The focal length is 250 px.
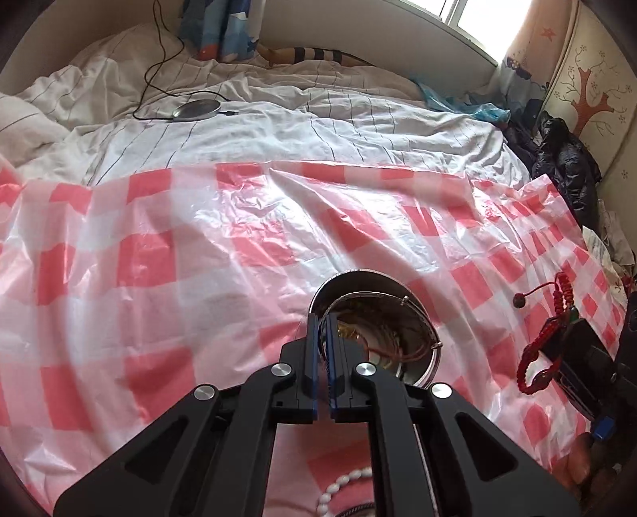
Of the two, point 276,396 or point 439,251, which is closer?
point 276,396

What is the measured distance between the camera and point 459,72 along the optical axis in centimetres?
78.7

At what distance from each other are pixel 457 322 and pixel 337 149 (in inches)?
12.10

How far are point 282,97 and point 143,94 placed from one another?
0.357m

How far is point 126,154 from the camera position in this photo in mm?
272

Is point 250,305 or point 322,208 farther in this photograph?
point 322,208

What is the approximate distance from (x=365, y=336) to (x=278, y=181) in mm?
208

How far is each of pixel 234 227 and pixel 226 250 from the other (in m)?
0.031

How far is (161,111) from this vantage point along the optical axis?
36.6 centimetres

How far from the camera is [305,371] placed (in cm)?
7.9

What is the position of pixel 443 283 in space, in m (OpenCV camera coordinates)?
(0.130, 0.026, 0.234)

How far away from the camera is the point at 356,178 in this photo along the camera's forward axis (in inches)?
12.84

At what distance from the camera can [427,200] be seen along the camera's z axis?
1.147 ft

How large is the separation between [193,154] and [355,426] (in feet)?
1.176

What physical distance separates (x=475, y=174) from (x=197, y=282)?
642 mm

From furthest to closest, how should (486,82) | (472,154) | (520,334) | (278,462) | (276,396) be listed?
(486,82) > (472,154) > (520,334) > (278,462) > (276,396)

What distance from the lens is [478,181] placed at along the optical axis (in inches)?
18.66

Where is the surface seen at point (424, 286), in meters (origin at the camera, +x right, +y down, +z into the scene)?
(0.106, 0.028, 0.231)

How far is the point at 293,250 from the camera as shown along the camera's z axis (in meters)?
0.237

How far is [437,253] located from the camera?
0.899ft

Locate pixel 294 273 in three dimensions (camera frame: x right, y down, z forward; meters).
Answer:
(-0.022, 0.013, 0.221)

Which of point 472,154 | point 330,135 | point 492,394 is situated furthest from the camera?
point 472,154

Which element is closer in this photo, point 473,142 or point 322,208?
point 322,208
